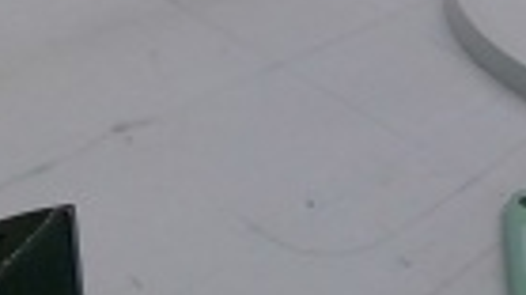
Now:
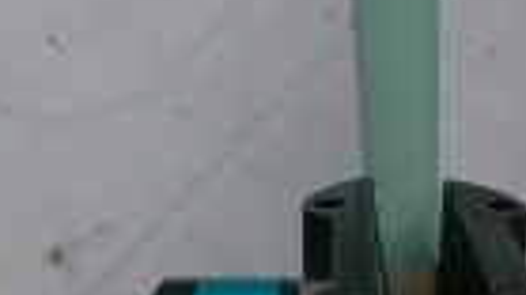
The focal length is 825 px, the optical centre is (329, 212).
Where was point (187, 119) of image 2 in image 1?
[407, 266]
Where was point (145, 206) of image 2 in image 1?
out of view
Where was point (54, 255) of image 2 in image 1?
out of view
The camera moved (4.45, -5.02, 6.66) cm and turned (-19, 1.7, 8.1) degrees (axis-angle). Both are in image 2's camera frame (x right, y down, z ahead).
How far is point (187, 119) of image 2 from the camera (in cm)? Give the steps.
Same point in image 1: (407, 266)
Lens distortion: small
Corrected for the turn = (407, 266) rotated by (19, -1.7, -8.1) degrees = (372, -22)
Shift in x = 372 - 187 = 185 px
Pixels from centre = 372 - 329 = 43 px
Depth = (focal length * move right - pixels from centre * move ahead) / shift = (825 * 4.45 - 43 * 6.66) / 185 = (3671.25 - 286.38) / 185 = 3384.87 / 185 = 18.3 cm
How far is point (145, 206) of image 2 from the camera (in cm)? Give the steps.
Same point in image 1: out of view, so can't triangulate
Depth by eye ~ 17.1 cm
